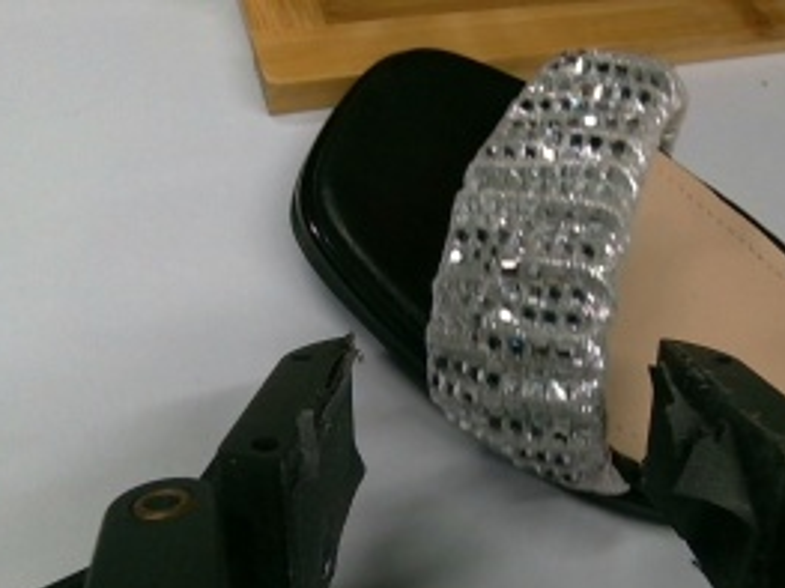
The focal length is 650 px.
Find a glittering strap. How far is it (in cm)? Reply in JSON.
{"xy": [544, 201], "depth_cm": 11.4}
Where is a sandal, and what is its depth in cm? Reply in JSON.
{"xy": [470, 264], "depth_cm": 11.5}
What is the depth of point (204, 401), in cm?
13.2
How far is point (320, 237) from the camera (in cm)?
13.6
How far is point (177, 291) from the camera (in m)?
0.142
